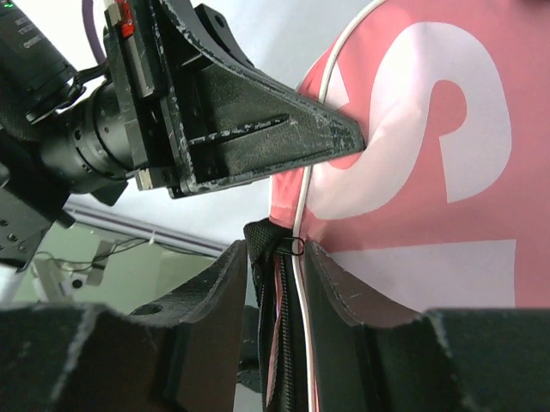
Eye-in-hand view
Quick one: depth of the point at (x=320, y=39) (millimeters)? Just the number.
426
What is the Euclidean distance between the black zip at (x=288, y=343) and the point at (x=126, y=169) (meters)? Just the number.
0.14
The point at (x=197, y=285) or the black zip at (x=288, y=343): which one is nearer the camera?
point at (x=197, y=285)
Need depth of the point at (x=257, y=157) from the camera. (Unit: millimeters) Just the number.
167
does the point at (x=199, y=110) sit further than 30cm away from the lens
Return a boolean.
False
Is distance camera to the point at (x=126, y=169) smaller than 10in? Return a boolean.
True
